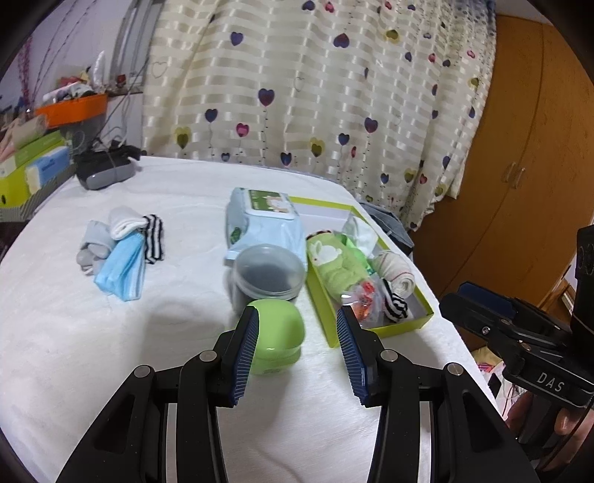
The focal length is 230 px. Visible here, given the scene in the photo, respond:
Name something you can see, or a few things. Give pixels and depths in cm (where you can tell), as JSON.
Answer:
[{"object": "blue mask", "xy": [120, 269], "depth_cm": 19.1}, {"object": "green pot", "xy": [278, 331], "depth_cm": 16.4}, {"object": "green towel", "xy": [334, 266], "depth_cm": 29.2}, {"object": "wipes pack", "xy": [264, 219], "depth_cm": 26.6}, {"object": "clear round tub", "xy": [269, 275]}, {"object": "lime-green box", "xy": [386, 329], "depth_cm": 23.1}]

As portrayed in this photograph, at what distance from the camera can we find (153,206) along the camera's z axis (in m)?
0.337

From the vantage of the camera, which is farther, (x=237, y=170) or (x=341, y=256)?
(x=237, y=170)

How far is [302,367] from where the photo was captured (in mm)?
203

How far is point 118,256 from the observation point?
0.197 metres

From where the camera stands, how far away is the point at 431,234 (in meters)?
1.012

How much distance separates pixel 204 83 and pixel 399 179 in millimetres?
875

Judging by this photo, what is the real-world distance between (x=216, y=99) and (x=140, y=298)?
634 millimetres

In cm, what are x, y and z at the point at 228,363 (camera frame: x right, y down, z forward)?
(-2.5, 4.0, 7.3)

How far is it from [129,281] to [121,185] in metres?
0.304

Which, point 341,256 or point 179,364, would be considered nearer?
point 179,364

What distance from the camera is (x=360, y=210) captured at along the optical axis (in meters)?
0.550

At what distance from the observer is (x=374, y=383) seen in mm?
67

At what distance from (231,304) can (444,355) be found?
292mm

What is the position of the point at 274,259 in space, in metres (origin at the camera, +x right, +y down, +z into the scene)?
(-0.022, 0.007, 0.231)

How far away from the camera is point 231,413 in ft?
0.492

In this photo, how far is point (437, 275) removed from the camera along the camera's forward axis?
3.212 feet

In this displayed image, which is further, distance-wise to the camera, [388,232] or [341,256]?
[388,232]
